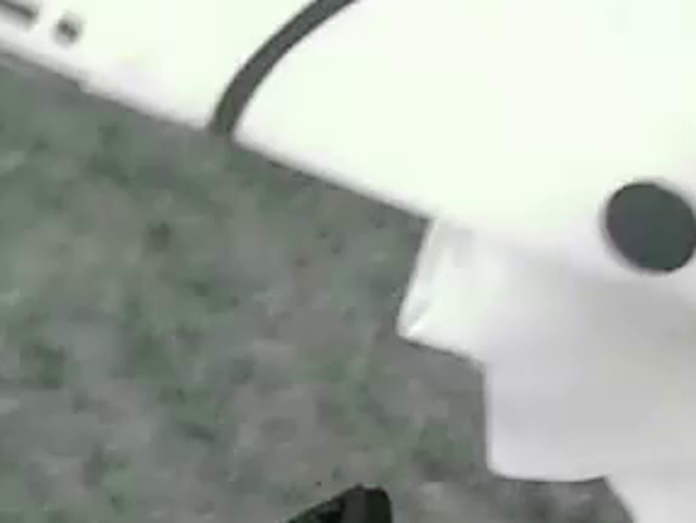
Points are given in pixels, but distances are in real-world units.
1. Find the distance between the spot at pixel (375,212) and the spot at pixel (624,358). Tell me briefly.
Just about 41 millimetres.
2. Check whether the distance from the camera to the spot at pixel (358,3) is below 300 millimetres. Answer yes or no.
yes
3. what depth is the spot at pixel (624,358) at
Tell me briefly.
Estimated at 153 millimetres.
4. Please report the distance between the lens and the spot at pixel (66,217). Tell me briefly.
The spot at pixel (66,217) sits about 154 millimetres away.
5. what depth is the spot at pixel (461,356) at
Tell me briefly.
That's 155 millimetres.
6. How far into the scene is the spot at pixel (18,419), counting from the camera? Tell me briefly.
Roughly 164 millimetres from the viewpoint.
